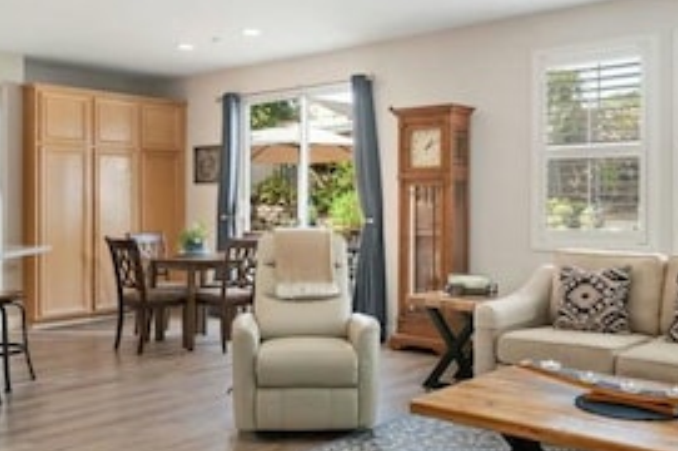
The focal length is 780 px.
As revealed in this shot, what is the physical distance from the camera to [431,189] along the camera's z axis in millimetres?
6305

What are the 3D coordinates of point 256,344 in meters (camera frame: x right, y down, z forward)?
(-0.44, 0.62, 4.14)

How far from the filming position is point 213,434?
415 cm

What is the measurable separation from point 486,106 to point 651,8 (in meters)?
1.42

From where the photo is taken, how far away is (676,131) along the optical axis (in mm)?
5243

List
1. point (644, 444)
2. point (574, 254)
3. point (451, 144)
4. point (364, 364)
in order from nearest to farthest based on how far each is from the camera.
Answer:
point (644, 444) < point (364, 364) < point (574, 254) < point (451, 144)

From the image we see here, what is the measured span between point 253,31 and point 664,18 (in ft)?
10.4

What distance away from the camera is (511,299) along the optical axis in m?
4.86

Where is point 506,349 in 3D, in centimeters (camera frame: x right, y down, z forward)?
(96, 71, 453)

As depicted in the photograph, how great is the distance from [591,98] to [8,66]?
5.39m

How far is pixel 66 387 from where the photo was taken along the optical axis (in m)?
5.16

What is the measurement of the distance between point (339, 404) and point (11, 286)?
16.4 feet

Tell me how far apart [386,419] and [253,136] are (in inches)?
176

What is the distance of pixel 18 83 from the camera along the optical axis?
299 inches

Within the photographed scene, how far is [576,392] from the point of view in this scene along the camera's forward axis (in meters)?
3.27

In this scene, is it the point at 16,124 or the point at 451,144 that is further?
the point at 16,124

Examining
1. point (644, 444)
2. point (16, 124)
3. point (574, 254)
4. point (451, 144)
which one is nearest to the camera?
point (644, 444)

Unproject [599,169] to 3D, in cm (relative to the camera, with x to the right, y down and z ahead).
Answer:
(189, -41, 568)

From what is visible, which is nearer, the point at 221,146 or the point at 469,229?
the point at 469,229

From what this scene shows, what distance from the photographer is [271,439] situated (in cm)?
407

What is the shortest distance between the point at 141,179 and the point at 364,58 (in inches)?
116

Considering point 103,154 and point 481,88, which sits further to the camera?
point 103,154

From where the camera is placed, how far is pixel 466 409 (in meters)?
3.00
